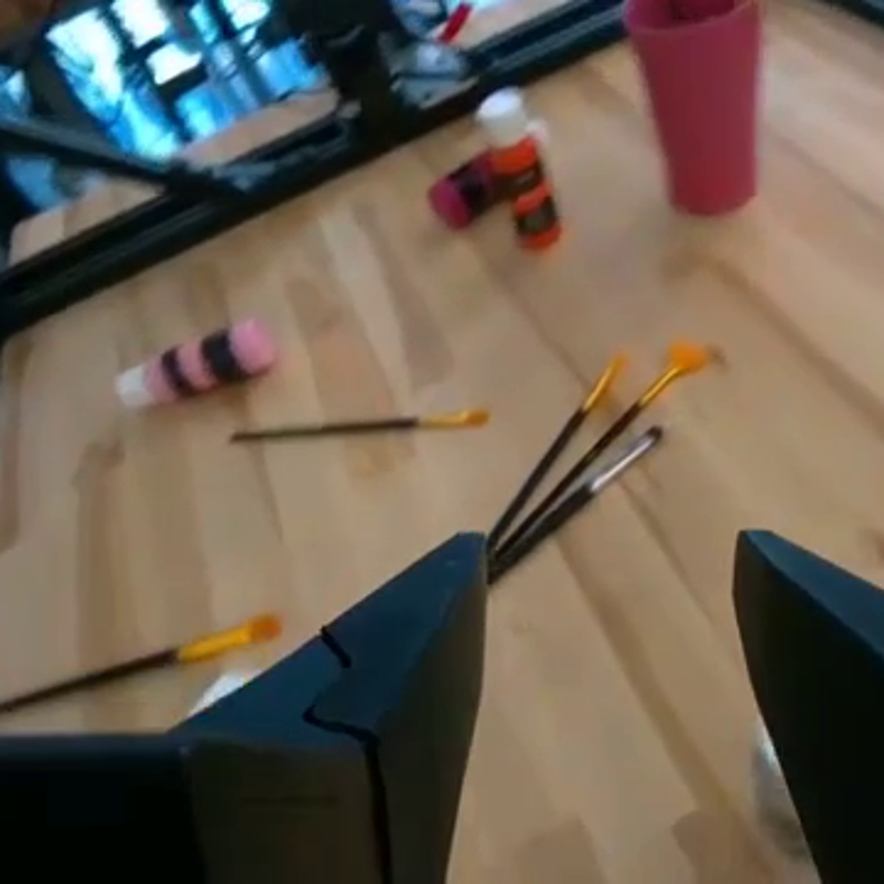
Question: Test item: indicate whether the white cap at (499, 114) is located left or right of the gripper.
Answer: left

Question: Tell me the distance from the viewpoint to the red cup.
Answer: 44.9 centimeters

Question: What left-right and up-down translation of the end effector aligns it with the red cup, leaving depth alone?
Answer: right by 7.2 centimeters / up by 8.3 centimeters

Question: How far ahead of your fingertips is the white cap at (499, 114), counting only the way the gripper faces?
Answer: 41.6 centimeters

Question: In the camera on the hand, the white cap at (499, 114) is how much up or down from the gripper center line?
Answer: up by 6.8 centimeters

